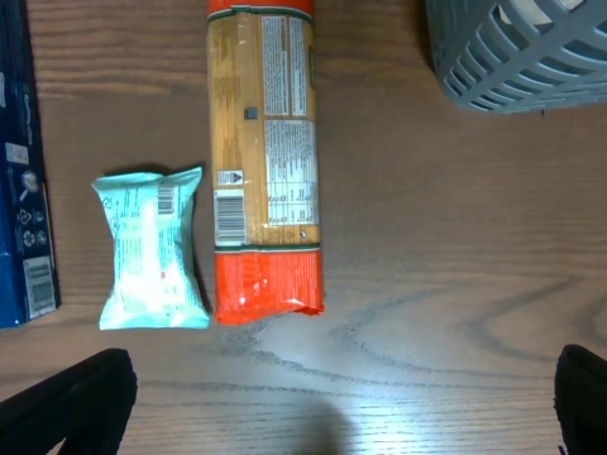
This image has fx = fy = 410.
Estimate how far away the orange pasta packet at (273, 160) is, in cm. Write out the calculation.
Actual span ≈ 8.2 cm
Edge pixels: (211, 162), (316, 159)
Apparent span = sqrt((316 - 211)^2 + (162 - 159)^2) = 105 px
Depth = focal length * actual span / apparent span = 410 * 8.2 / 105 = 32.0 cm
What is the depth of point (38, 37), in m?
0.34
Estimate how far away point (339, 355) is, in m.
0.35
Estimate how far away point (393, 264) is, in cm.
35.0
